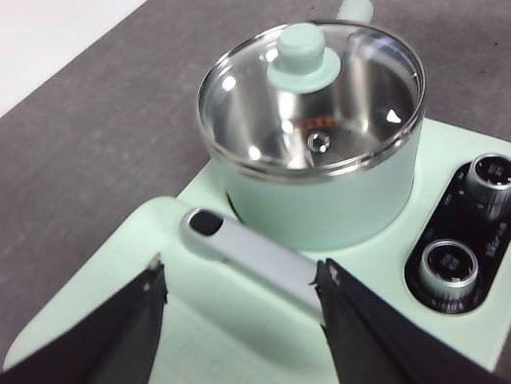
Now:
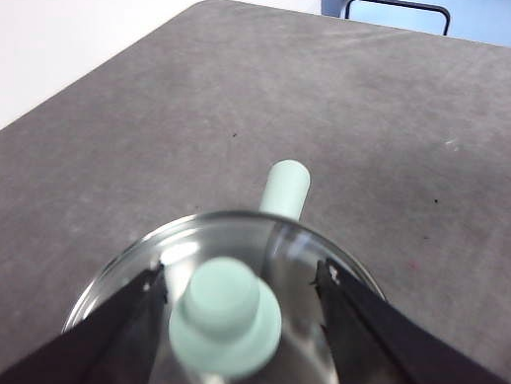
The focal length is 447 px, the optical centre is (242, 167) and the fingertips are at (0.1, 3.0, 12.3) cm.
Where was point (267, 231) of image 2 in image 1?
[345, 35]
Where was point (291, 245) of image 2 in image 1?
[367, 47]
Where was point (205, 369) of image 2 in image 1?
[288, 89]
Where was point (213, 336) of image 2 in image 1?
[295, 70]
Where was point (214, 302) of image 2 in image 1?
[297, 41]
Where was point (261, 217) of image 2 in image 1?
[338, 23]
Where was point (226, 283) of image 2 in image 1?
[305, 31]
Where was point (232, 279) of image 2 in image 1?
[308, 31]
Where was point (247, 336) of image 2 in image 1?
[316, 69]
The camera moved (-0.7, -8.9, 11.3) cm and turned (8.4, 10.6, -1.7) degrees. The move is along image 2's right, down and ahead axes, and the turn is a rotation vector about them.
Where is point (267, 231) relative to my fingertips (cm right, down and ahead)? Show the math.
Same point in image 1: (345, 35)
Lens distortion: small
Without the rotation = (345, 35) rotated by (-8.4, -10.6, 1.7) degrees = (261, 108)
Disparity in y = 108 − 231 = -123 px
Pixels from centre = 108 − 167 = -59 px
Depth = (focal length × move down − pixels from centre × move ahead) ÷ disparity = (447 × (-8.9) − (-59) × 11.3) ÷ (-123) = (-3978.3 − (-666.7)) ÷ (-123) = -3311.6 ÷ (-123) = 26.9 cm
Right of the camera = (x − centre x) × depth ÷ focal length = (267 − 242) × 26.9 ÷ 447 = 1.5 cm
Down from the camera = (y − centre y) × depth ÷ focal length = (231 − 167) × 26.9 ÷ 447 = 3.9 cm
Offset = (right, down, depth) − fingertips = (1.5, 3.9, 26.9) − (0.1, 3.0, 12.3) = (1.4, 0.9, 14.6) cm
Would the fingertips close on that exact spot? no
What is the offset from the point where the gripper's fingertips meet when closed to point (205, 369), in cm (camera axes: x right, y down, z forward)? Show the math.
Same point in image 1: (288, 89)
Lens distortion: small
Without the rotation = (288, 89) rotated by (-8.4, -10.6, 1.7) degrees = (206, 156)
Disparity in y = 156 − 369 = -213 px
Pixels from centre = 156 − 167 = -11 px
Depth = (focal length × move down − pixels from centre × move ahead) ÷ disparity = (447 × (-8.9) − (-11) × 11.3) ÷ (-213) = (-3978.3 − (-124.3)) ÷ (-213) = -3854 ÷ (-213) = 18.1 cm
Right of the camera = (x − centre x) × depth ÷ focal length = (205 − 242) × 18.1 ÷ 447 = -1.5 cm
Down from the camera = (y − centre y) × depth ÷ focal length = (369 − 167) × 18.1 ÷ 447 = 8.2 cm
Offset = (right, down, depth) − fingertips = (-1.5, 8.2, 18.1) − (0.1, 3.0, 12.3) = (-1.6, 5.2, 5.8) cm
Would the fingertips close on that exact spot? no
